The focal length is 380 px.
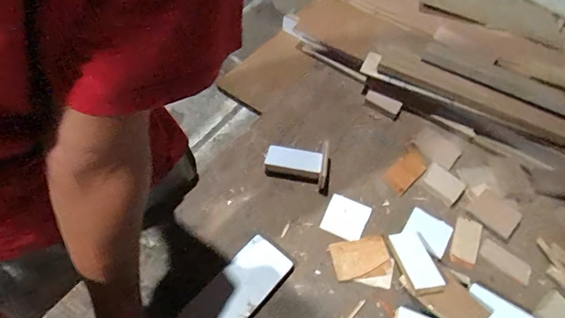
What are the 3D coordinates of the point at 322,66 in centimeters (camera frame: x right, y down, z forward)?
(8.9, -20.5, 83.2)

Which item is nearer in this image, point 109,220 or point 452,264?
point 109,220

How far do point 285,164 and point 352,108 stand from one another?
210 millimetres

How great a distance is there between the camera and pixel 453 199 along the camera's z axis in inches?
25.88

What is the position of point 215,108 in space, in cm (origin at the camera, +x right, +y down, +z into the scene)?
(-30.0, -22.4, 169.9)

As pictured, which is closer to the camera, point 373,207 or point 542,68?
point 373,207

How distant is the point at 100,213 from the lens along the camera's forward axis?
351 millimetres

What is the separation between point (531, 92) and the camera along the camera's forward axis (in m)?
0.71

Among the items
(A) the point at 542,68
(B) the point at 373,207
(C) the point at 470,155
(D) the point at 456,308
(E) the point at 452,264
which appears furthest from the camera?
(A) the point at 542,68

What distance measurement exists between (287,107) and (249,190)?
214 mm

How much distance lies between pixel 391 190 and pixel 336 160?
0.11 m

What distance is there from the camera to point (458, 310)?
0.52m

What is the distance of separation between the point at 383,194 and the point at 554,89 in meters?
0.42

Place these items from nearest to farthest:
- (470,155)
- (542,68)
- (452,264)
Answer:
(452,264) → (470,155) → (542,68)

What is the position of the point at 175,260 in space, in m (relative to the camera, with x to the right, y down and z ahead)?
(-0.163, 0.154, 0.577)

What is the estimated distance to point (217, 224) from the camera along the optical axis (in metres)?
0.61

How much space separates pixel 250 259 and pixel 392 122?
1.322ft

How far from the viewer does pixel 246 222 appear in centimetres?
61.7

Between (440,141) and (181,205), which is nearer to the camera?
(181,205)

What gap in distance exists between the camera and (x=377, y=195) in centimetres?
66.9

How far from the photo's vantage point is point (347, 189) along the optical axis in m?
0.67

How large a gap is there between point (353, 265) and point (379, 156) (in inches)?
9.00

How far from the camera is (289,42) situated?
89.1 cm
